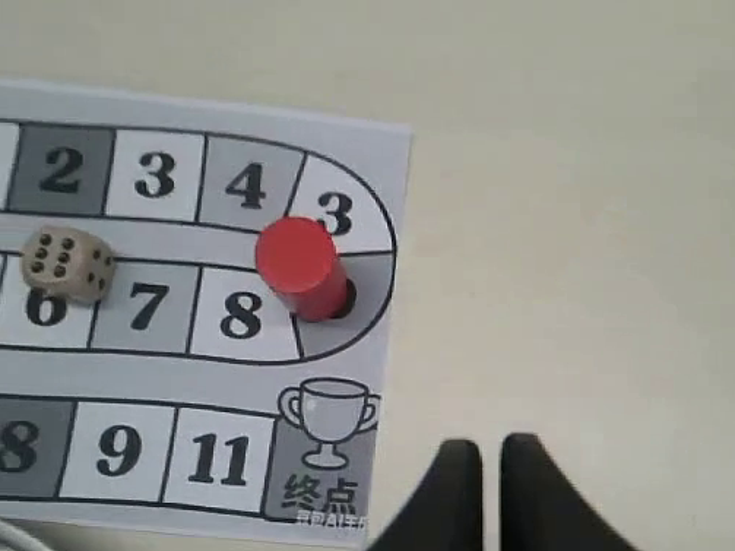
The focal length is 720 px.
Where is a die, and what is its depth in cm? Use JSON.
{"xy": [69, 262], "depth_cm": 32.3}
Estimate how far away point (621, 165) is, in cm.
38.4
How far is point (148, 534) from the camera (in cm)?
33.3
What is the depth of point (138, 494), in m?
0.34
